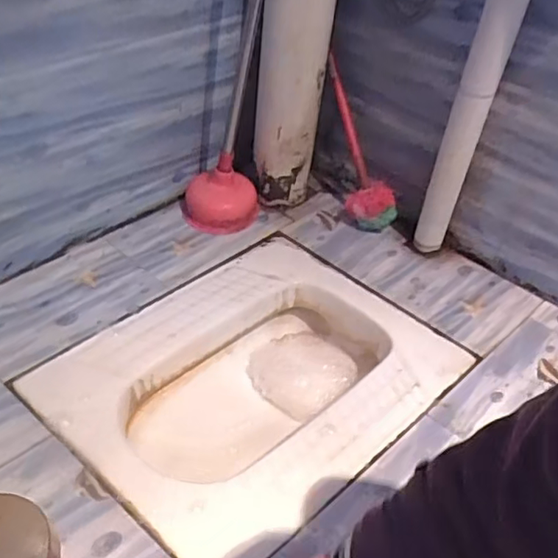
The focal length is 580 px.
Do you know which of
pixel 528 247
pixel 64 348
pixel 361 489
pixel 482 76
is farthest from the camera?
pixel 528 247

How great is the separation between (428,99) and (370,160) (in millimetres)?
167

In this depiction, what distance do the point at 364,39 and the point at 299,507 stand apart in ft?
2.584

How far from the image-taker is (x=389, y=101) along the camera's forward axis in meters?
1.107

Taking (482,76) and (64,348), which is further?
(482,76)

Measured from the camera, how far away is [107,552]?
578mm

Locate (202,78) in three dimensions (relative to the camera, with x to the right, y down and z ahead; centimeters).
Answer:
(-13.6, -32.2, 106.6)

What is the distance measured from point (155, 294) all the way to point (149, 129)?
0.937ft

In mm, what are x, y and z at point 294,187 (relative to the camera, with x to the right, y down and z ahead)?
(22, -154, 1139)

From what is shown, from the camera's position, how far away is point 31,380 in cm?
75.0

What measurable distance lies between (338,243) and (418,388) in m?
0.344

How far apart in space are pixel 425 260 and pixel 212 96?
18.53 inches

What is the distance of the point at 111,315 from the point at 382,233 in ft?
1.687

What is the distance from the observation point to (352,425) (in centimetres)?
76.6

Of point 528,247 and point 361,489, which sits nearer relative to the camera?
point 361,489

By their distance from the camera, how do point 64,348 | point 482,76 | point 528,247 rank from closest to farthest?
point 64,348
point 482,76
point 528,247

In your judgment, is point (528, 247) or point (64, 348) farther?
point (528, 247)

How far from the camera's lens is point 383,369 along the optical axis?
0.858m

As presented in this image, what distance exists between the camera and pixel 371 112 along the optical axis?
1135mm

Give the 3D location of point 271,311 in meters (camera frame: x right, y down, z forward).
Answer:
(-0.017, 0.063, 0.992)

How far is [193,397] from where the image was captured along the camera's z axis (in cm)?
88.4

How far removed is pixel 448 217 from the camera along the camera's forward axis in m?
1.050

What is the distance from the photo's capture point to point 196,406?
0.873 metres
